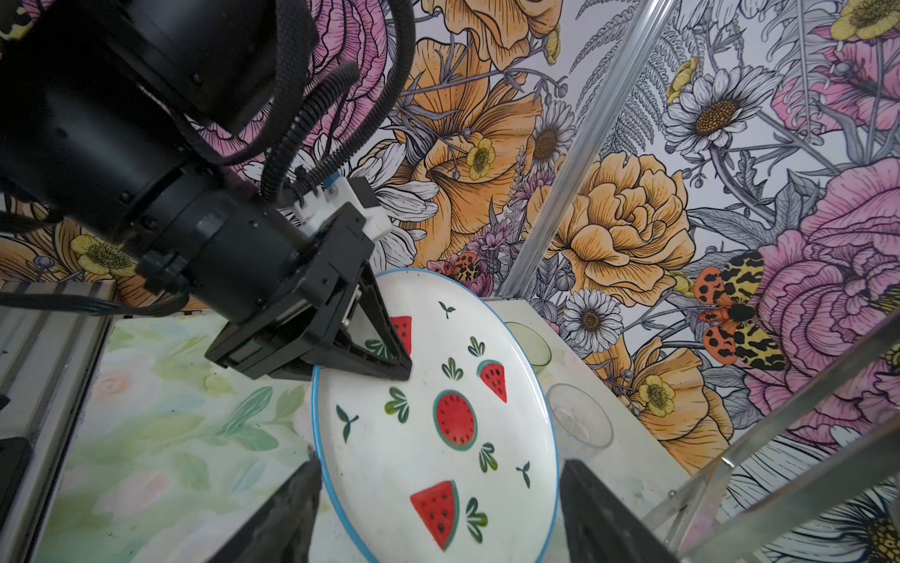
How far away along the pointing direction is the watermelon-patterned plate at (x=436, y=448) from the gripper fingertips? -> 8.7 centimeters
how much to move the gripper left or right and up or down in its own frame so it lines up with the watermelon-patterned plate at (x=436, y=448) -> Left 0.1 centimeters; down 9.4 centimeters
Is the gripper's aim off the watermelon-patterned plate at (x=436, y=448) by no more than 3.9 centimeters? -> No
